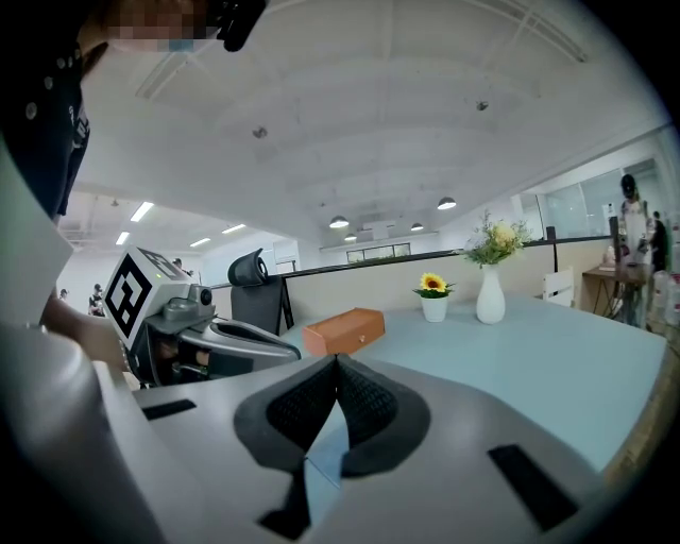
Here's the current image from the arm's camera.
The range from the camera to the point at <271, 163> is 2.90 m.
The point at <239, 219> and the point at <271, 163> are 1.42 m apart.
The distance separating the point at <441, 140> and the point at <322, 159> is roughly 2.69 m.
Going straight from the point at <395, 258> to the point at <240, 158> covers 3.36 m.
From the lens, the point at <239, 219> is about 2.80 m away.
Out of the point at <441, 140> and the point at <395, 258>, the one further from the camera is the point at <441, 140>.
The depth of the point at <322, 159> minus the depth of the point at <240, 158> comes out to 0.75 m.
Relative to the camera, the point at <397, 189> sits at a depth of 4.31 m.
